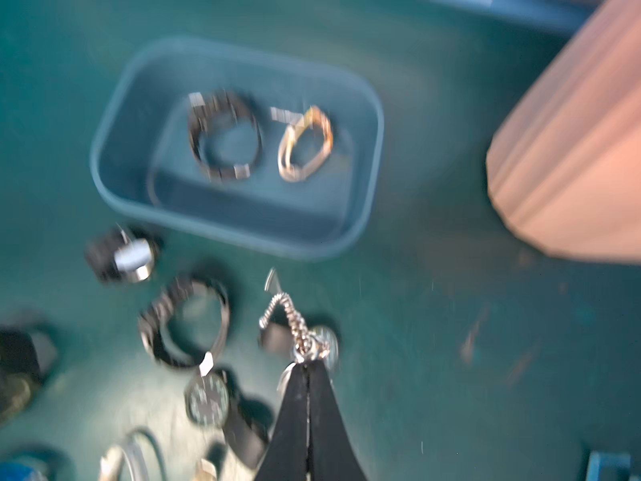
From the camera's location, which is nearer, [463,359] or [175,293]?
[175,293]

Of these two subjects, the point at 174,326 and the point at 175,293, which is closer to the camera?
the point at 175,293

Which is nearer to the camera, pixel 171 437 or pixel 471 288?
pixel 171 437

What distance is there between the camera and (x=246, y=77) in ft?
0.864

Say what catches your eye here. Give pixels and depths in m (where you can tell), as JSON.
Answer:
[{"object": "watch", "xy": [293, 323]}, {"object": "box", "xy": [208, 229], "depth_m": 0.221}]

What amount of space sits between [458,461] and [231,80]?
39.9 cm

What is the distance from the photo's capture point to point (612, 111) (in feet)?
0.551

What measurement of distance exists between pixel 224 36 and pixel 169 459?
44.0 cm

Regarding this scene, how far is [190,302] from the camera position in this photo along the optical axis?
0.264 metres

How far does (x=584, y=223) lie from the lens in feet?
0.715

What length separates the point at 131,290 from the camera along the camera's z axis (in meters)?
0.262

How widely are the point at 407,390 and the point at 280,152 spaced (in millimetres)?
252

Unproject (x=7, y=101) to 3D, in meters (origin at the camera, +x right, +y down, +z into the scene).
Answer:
(-0.381, -0.157, 0.292)

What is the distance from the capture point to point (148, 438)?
0.238 metres

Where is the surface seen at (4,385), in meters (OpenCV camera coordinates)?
(-0.256, 0.110, 0.202)

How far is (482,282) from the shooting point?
29.1 cm

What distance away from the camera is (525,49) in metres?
0.357

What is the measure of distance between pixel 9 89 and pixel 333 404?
493mm
